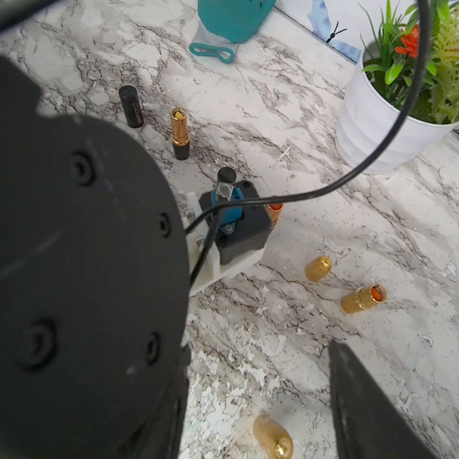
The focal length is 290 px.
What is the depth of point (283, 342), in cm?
27.9
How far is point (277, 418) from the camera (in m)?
0.252
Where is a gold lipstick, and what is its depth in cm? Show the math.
Position in the image: (179, 115)
Edge pixels: (179, 107), (181, 159)
Apparent span = sqrt((181 - 179)^2 + (159 - 107)^2) = 52 px
Physical span ≈ 5.9 cm
Distance from the camera = focal length * physical span / apparent span = 290 * 5.9 / 52 = 32.9 cm
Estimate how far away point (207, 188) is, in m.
0.341
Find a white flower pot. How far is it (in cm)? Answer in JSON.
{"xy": [368, 117], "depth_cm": 30.8}
